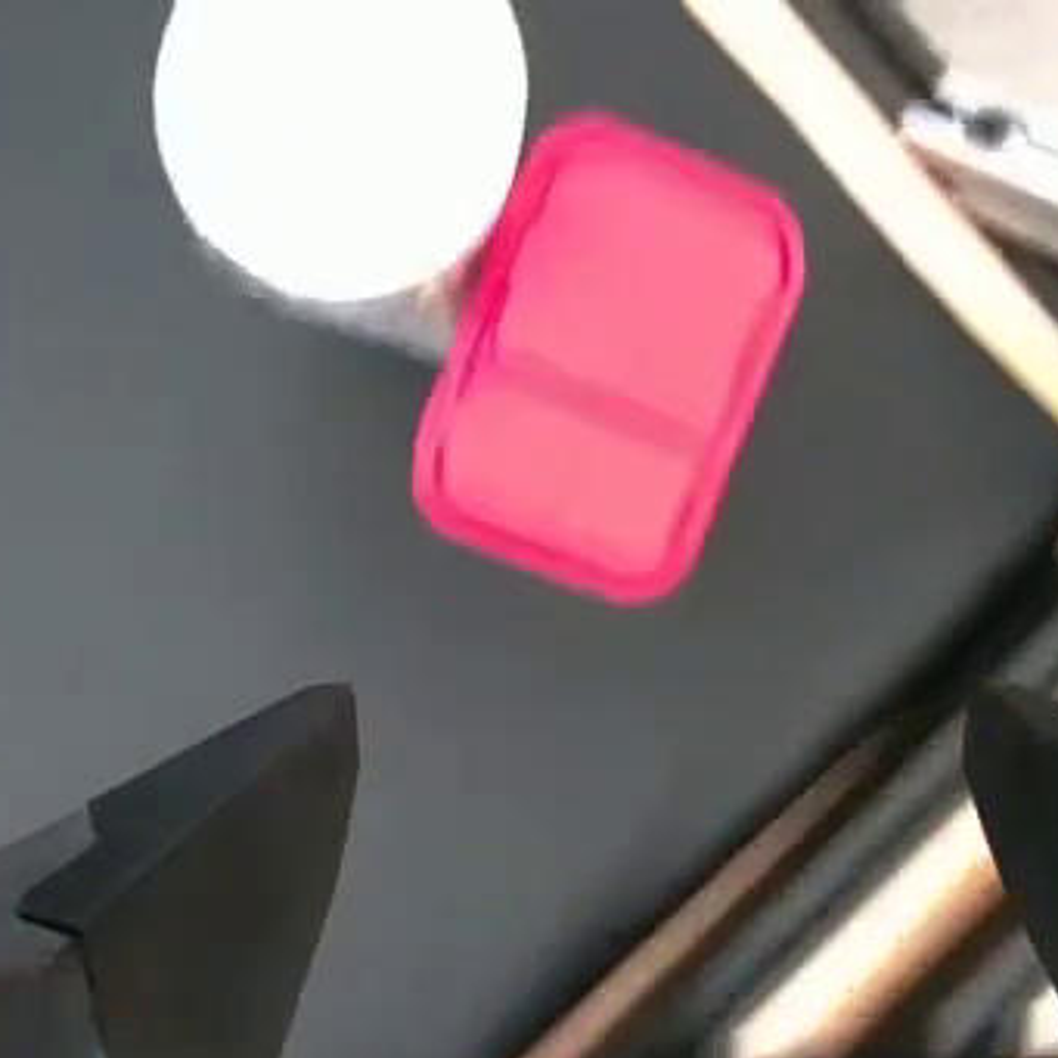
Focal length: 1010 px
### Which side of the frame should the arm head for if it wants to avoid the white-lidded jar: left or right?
right

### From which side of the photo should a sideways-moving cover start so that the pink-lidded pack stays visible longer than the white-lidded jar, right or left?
left

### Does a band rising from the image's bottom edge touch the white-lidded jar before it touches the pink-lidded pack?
no

